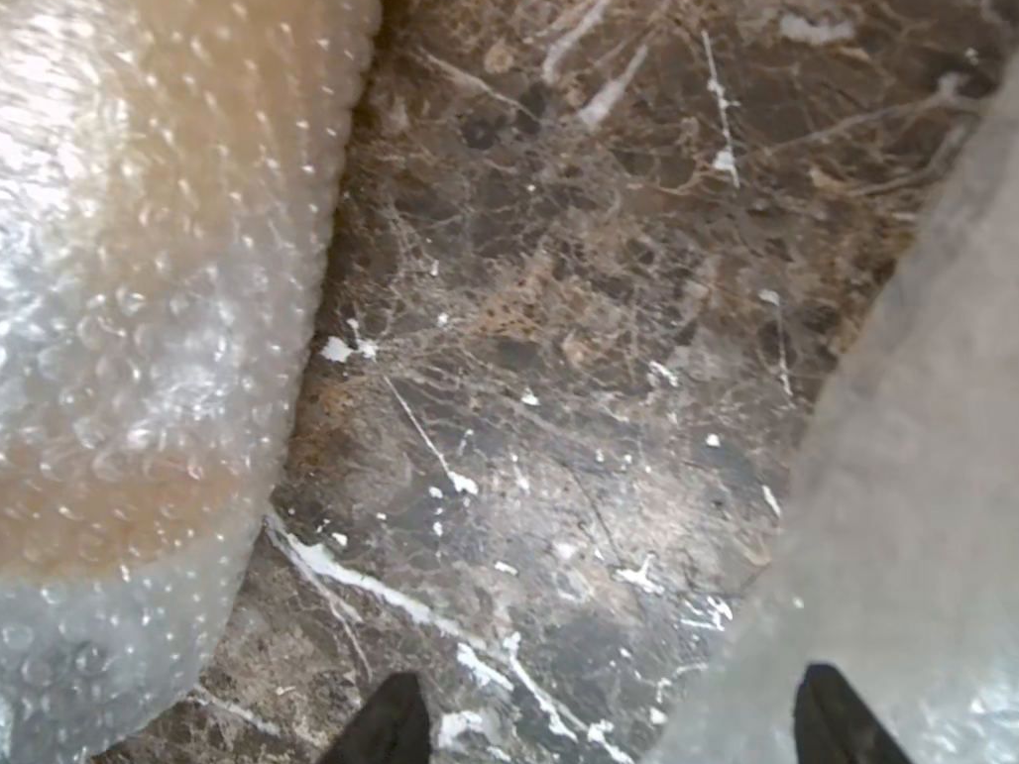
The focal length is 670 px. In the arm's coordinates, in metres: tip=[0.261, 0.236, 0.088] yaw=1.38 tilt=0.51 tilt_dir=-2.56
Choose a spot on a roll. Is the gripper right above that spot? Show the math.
Roll: at (54, 197)
Spot straight below the gripper: (727, 512)
Gap right in the picture ≈ -0.125 m
Gap up in the picture ≈ 0.071 m
Picture right, in the arm's axes = (cos(yaw), sin(yaw)) = (cos(1.38), sin(1.38)) = (0.190, 0.982)
Picture up, in the arm's axes = (-sin(yaw), cos(yaw)) = (-0.982, 0.190)
Move = gap right · picture right + gap up · picture up = -0.125 · (0.190, 0.982) + 0.071 · (-0.982, 0.190) = (-0.093, -0.109) m
Goal = tip + move = (0.261, 0.236) + (-0.093, -0.109) = (0.168, 0.127) m
Length of the move = √((-0.093)² + (-0.109)²) = 0.143 m
Lined up (within 0.02 m)? 0.143 ≥ 0.02, so no
